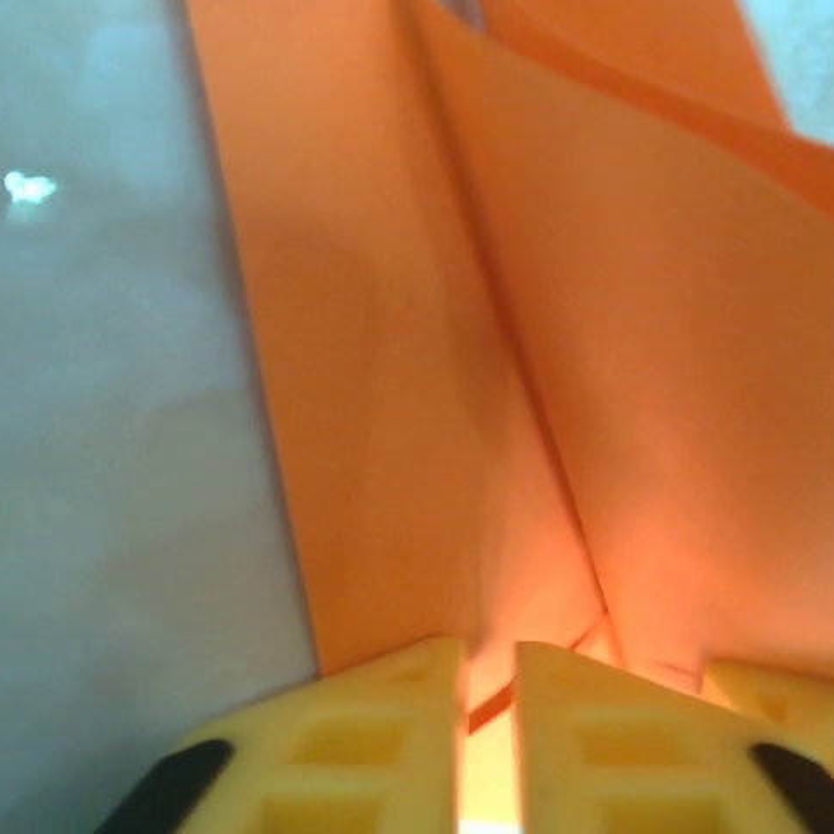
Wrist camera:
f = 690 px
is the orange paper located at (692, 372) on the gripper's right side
Yes.

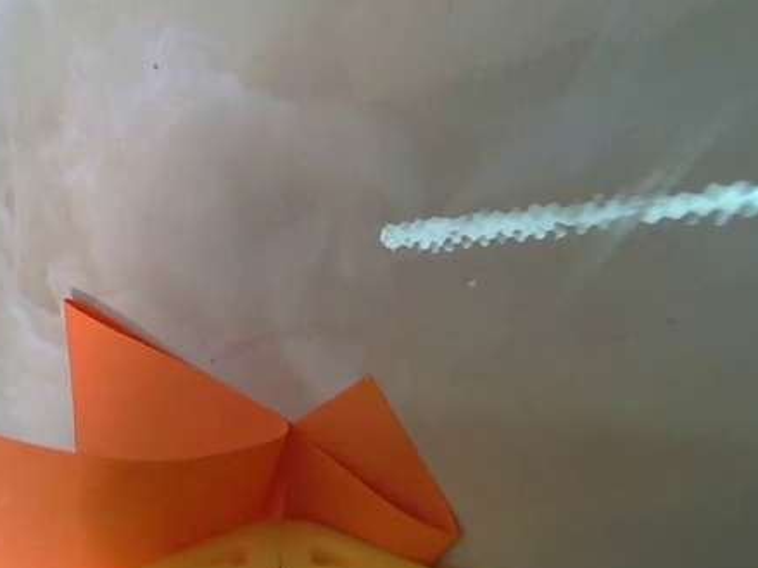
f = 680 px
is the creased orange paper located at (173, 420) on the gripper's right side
No.

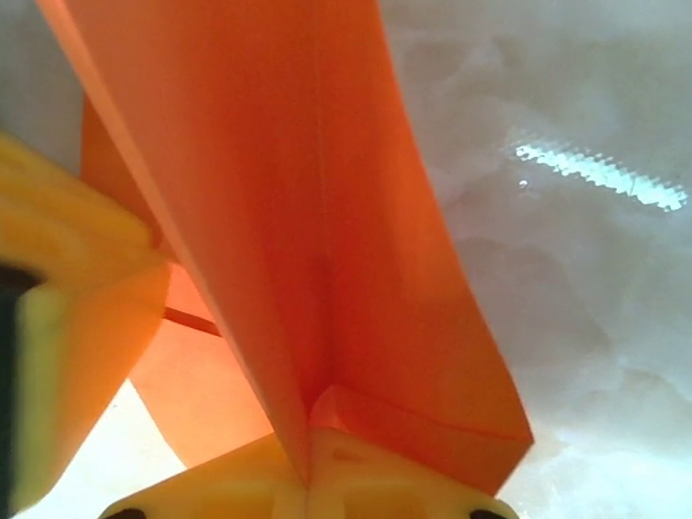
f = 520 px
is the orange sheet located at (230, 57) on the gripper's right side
No.

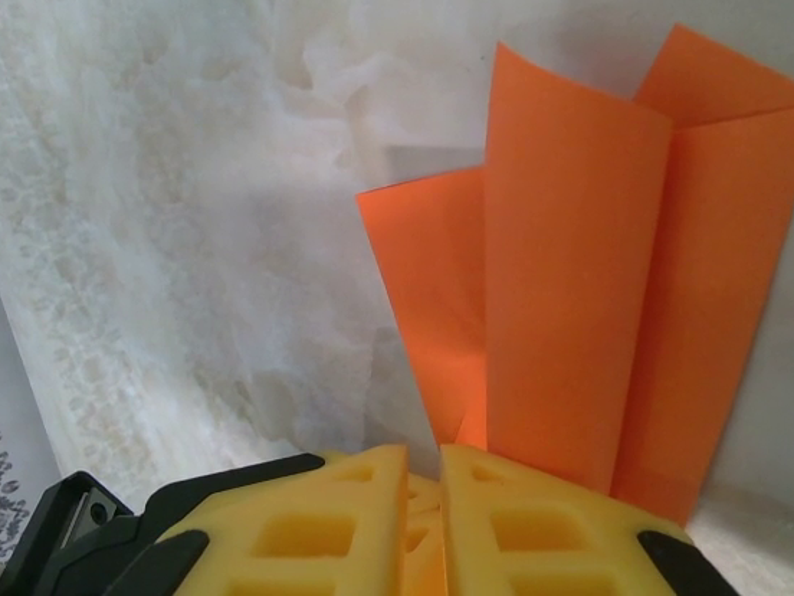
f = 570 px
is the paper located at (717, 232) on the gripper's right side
Yes.

